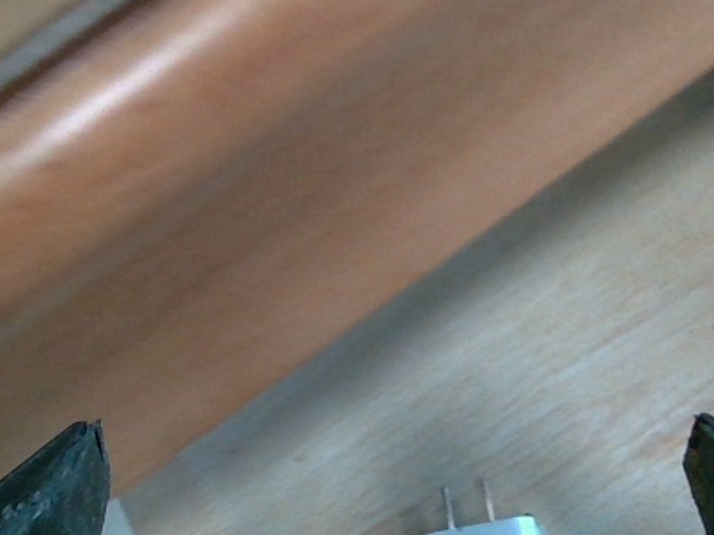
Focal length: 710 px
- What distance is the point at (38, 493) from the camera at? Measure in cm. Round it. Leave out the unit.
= 8
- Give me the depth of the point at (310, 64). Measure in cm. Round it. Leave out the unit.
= 8
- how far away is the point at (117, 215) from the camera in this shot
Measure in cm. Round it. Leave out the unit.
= 8
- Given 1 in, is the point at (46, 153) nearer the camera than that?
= No.
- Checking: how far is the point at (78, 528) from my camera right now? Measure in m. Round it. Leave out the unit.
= 0.09
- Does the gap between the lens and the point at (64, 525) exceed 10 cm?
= No.
